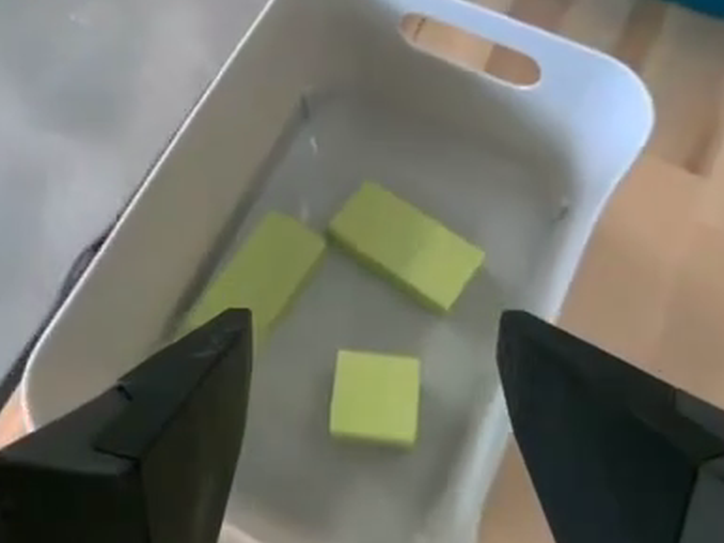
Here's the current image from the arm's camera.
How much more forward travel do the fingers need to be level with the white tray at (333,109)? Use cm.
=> Looks like 19.3 centimetres.
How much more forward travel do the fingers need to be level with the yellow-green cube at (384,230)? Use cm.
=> Looks like 14.4 centimetres.
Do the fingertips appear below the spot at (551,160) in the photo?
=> Yes.
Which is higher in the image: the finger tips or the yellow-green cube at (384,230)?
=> The yellow-green cube at (384,230) is higher in the image.
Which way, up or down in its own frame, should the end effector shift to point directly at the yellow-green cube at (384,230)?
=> The gripper should go down.
